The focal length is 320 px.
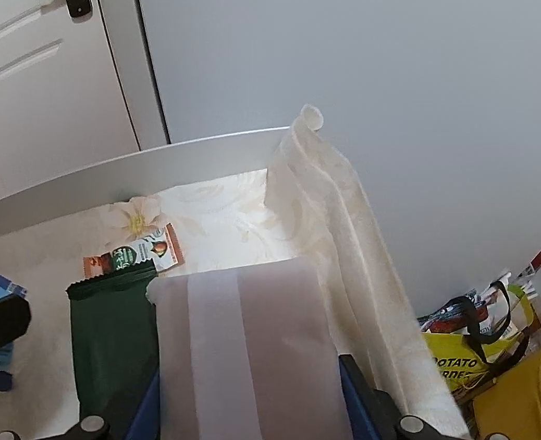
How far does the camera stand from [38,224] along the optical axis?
178mm

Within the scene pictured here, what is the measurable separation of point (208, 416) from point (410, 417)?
59mm

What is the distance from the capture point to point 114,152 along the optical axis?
3.352ft

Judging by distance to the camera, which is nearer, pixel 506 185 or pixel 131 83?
pixel 131 83

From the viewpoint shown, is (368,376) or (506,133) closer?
(368,376)

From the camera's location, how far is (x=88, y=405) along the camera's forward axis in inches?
4.18

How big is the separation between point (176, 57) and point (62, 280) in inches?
5.80

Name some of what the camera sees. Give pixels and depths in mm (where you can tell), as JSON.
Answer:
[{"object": "white pouch", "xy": [249, 367], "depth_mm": 90}, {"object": "white door", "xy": [4, 59]}]

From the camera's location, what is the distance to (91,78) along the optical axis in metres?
0.804

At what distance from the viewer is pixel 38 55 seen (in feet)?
2.227

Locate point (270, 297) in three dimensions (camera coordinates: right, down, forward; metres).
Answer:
(0.000, 0.027, 0.109)

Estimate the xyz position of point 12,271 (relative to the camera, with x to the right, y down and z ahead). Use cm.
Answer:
(-16.8, 2.5, 15.8)

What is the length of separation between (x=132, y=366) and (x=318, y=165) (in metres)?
0.121

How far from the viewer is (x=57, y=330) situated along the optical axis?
0.135 meters

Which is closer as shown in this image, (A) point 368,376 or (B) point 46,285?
(A) point 368,376

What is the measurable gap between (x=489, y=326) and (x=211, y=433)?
733 mm

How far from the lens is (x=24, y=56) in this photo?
2.161 ft

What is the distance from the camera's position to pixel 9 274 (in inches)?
6.17
